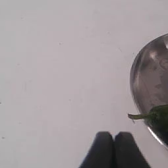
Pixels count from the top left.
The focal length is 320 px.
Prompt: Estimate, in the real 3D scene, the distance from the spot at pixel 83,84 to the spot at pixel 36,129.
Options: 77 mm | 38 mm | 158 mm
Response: 77 mm

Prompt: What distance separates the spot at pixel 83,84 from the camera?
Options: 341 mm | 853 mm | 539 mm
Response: 341 mm

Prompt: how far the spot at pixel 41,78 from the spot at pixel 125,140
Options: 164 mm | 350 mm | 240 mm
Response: 240 mm

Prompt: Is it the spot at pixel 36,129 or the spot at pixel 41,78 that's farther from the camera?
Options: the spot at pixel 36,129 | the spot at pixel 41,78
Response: the spot at pixel 41,78

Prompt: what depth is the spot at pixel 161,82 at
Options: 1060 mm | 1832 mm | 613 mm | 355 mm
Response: 355 mm

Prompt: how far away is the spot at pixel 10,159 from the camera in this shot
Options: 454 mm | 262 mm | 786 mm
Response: 262 mm

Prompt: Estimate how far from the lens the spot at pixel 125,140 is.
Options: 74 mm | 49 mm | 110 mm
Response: 110 mm

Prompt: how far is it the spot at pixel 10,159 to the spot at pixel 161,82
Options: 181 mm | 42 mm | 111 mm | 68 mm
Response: 181 mm

